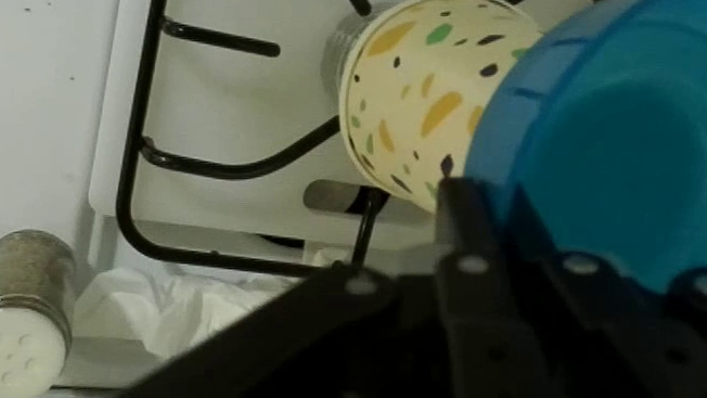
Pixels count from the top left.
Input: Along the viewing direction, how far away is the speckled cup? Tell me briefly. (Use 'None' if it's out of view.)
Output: 24.6 cm, roughly.
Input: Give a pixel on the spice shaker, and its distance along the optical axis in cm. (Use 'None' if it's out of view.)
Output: (11, 342), 30.4 cm
